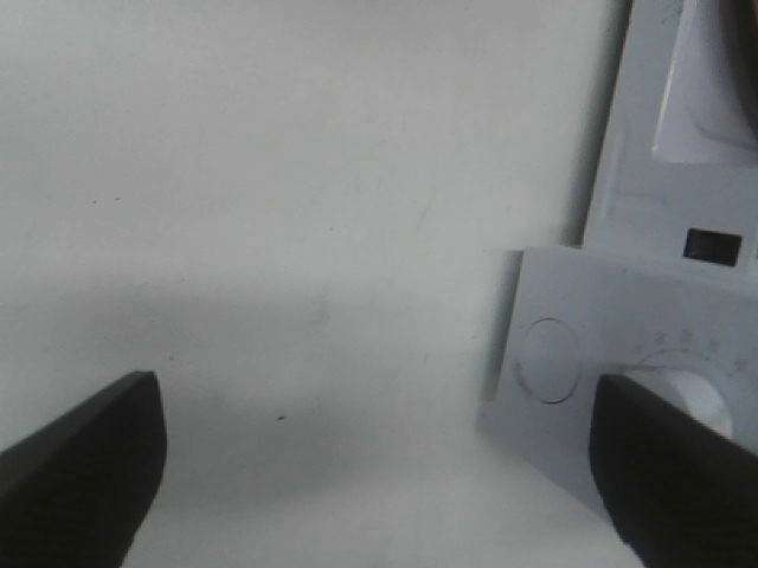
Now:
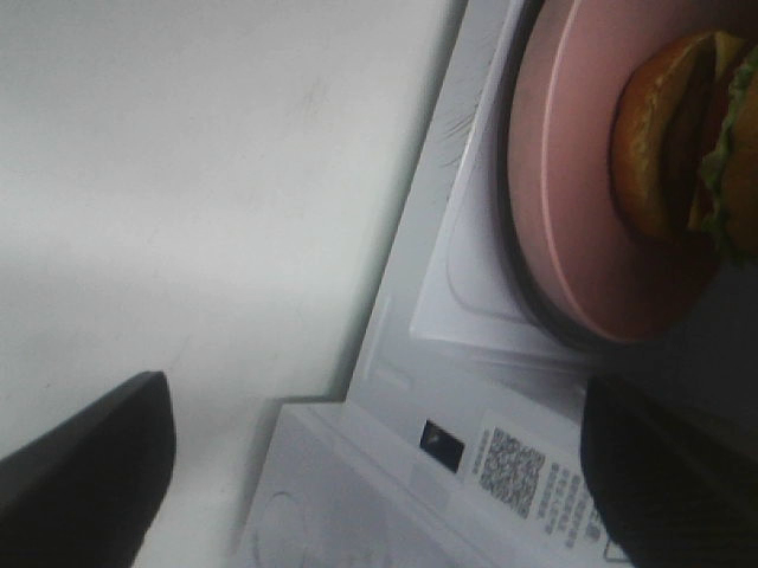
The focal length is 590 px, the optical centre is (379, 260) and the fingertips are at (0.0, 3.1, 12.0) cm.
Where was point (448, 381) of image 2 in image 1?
[710, 186]
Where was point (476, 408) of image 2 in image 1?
[753, 199]
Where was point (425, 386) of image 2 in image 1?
[681, 199]
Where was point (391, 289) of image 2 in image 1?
[622, 124]
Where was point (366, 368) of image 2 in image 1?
[603, 206]
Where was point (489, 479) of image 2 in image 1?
out of view
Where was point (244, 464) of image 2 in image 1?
[490, 313]
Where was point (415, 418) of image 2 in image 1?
[672, 233]
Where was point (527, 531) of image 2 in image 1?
out of view
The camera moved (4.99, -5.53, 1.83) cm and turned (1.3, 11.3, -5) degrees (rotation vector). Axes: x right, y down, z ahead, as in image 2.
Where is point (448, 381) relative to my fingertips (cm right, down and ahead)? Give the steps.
Match in image 1: (710, 186)
Lens distortion: small
Without the rotation = (710, 186) rotated by (-1.3, -11.3, 5) degrees = (574, 227)
Disparity in y = 227 − 381 = -154 px
Pixels from centre = 227 − 260 = -33 px
Depth = (focal length × move down − pixels from centre × move ahead) / disparity = (590 × (-5.53) − (-33) × 1.83) / (-154) = (-3262.7 − (-60.39)) / (-154) = -3202.31 / (-154) = 20.8 cm
Right of the camera = (x − centre x) × depth / focal length = (448 − 379) × 20.8 / 590 = 2.4 cm
Down from the camera = (y − centre y) × depth / focal length = (381 − 260) × 20.8 / 590 = 4.3 cm
From the fingertips = (right, down, depth) − fingertips = (2.4, 4.3, 20.8) − (0.0, 3.1, 12.0) = (2.4, 1.2, 8.8) cm
Between the fingers? no
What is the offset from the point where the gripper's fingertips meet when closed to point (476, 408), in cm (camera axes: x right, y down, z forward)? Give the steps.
Match in image 1: (753, 199)
Lens distortion: small
Without the rotation = (753, 199) rotated by (-1.3, -11.3, 5) degrees = (609, 243)
Disparity in y = 243 − 408 = -165 px
Pixels from centre = 243 − 260 = -17 px
Depth = (focal length × move down − pixels from centre × move ahead) / disparity = (590 × (-5.53) − (-17) × 1.83) / (-165) = (-3262.7 − (-31.11)) / (-165) = -3231.59 / (-165) = 19.6 cm
Right of the camera = (x − centre x) × depth / focal length = (476 − 379) × 19.6 / 590 = 3.2 cm
Down from the camera = (y − centre y) × depth / focal length = (408 − 260) × 19.6 / 590 = 4.9 cm
From the fingertips = (right, down, depth) − fingertips = (3.2, 4.9, 19.6) − (0.0, 3.1, 12.0) = (3.2, 1.8, 7.6) cm
Between the fingers? no
